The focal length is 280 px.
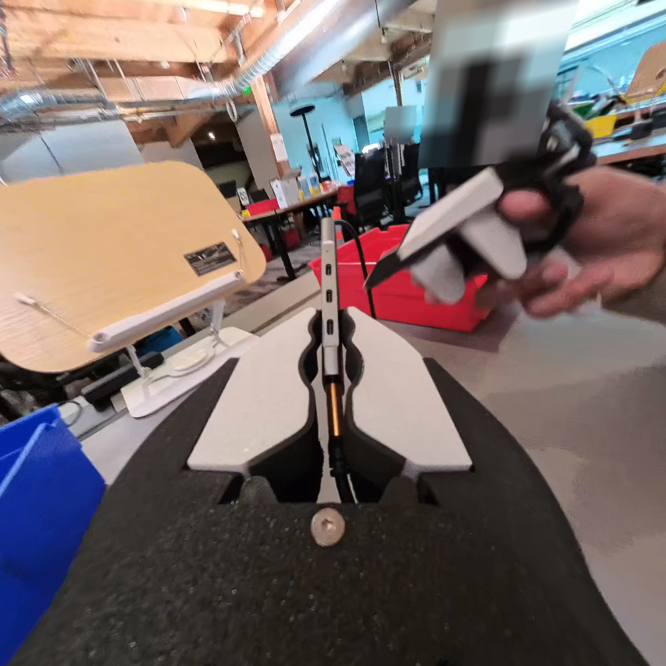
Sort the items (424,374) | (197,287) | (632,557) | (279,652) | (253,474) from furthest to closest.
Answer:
(197,287)
(632,557)
(424,374)
(253,474)
(279,652)

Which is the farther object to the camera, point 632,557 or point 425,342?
point 425,342

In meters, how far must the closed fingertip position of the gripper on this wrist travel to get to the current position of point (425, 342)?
0.265

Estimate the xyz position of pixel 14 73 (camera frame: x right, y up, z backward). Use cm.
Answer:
(-365.4, 297.4, -320.1)

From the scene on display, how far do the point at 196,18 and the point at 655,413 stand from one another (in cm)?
649.3

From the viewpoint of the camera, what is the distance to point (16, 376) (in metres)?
1.204

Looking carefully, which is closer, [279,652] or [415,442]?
[279,652]

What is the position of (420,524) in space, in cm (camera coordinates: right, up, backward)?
(1.5, -3.4, -4.9)

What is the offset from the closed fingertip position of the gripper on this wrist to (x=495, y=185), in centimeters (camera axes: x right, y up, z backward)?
(8.6, 6.7, -0.3)

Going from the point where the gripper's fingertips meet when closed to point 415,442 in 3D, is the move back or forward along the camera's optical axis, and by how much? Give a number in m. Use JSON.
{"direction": "back", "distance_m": 0.076}

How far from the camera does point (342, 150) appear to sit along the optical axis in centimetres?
398.7

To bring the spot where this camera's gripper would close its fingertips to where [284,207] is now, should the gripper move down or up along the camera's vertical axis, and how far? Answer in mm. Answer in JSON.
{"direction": "up", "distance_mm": 1186}

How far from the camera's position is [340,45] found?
4020 millimetres

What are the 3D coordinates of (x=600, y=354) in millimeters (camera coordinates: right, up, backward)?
(267, -21, -279)

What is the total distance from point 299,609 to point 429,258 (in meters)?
0.208

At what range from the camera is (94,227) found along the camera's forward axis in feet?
1.220

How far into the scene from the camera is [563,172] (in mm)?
173

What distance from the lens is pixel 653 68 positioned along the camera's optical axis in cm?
158.7

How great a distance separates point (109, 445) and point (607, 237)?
549 mm

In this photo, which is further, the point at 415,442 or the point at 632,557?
the point at 632,557

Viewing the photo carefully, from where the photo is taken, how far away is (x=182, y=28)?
4177 millimetres

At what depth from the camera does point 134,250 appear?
388 mm

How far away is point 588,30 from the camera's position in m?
4.108

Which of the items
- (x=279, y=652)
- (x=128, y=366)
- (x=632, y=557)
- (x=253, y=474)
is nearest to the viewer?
(x=279, y=652)

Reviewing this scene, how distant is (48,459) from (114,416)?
21.7 centimetres

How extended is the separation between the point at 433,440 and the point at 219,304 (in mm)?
470
